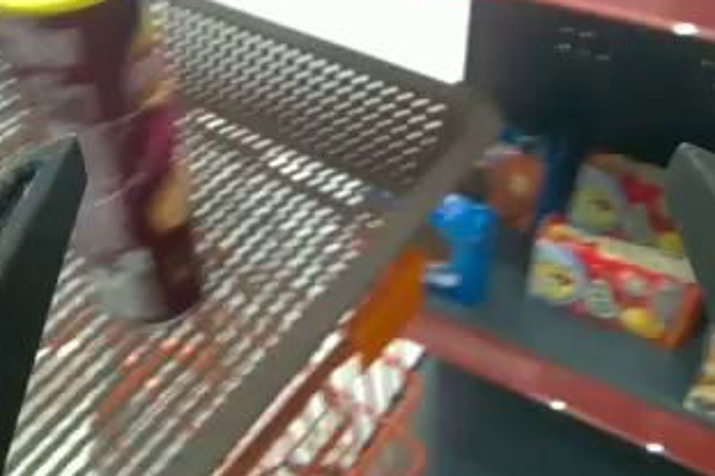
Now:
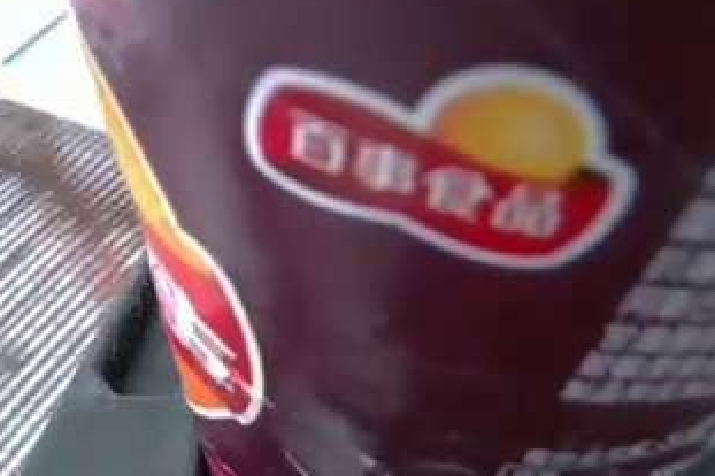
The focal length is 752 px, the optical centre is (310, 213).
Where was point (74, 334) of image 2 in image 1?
hidden
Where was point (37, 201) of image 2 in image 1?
hidden
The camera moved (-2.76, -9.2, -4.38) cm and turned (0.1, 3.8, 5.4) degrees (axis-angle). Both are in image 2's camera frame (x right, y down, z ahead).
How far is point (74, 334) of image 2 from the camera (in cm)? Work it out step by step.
Same point in image 1: hidden, so can't triangulate
Depth ≈ 53.7 cm
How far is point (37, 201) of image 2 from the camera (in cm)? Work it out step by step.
Same point in image 1: hidden, so can't triangulate
Depth ≈ 61.1 cm
